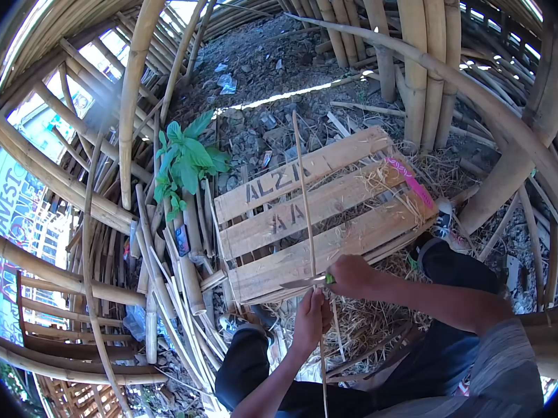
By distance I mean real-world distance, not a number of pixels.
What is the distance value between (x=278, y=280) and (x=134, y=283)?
130.6cm

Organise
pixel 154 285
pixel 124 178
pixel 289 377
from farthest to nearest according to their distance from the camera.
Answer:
1. pixel 154 285
2. pixel 124 178
3. pixel 289 377

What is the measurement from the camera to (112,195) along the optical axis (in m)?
1.260

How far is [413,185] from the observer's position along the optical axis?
486mm

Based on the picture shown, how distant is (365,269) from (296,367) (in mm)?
219

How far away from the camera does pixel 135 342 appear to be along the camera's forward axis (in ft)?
3.230

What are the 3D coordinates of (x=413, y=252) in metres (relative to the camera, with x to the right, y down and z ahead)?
(0.501, 0.165, 0.676)

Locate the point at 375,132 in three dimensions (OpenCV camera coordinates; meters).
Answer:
(0.306, -0.242, 0.597)

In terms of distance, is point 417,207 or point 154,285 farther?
point 154,285

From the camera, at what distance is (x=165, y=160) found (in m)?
1.114

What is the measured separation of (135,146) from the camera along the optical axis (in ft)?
5.237

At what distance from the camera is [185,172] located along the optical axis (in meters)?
1.051

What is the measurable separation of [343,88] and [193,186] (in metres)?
1.157

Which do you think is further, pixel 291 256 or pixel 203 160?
pixel 203 160

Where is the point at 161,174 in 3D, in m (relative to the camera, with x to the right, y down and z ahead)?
(-0.687, -0.197, 1.106)

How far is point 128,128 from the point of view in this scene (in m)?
0.637

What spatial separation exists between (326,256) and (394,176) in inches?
11.21

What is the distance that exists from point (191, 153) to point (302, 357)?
3.256 ft

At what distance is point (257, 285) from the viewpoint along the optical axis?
1.753ft

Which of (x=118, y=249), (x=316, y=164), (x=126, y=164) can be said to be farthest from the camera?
(x=118, y=249)

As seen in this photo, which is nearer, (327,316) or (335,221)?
(327,316)

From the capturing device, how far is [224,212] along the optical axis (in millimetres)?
645

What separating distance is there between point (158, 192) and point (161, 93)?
1.601 m
